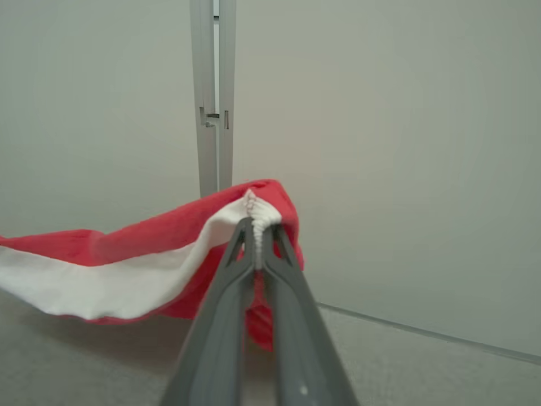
Operator: What's the distance to point (464, 262) from the camera position?
A: 76 in B: 40 in C: 21 in D: 144 in
Robot: C: 21 in
Operator: Is the camera more than 10 in away from point (391, 161)?
A: Yes B: No
Robot: A: Yes
Operator: Say how far point (150, 35) is from point (391, 161).
A: 11 in B: 19 in
Robot: B: 19 in
Operator: Please compare point (527, 31) and point (483, 378) and say which is nearer to the camera.
A: point (527, 31) B: point (483, 378)
Robot: B: point (483, 378)
Operator: Would you say point (442, 278) is behind point (150, 35), depth-wise, from the camera's view?
A: No B: Yes
Robot: B: Yes
Operator: What distance is point (60, 165) from the camera at?
A: 46 in B: 25 in
Robot: B: 25 in
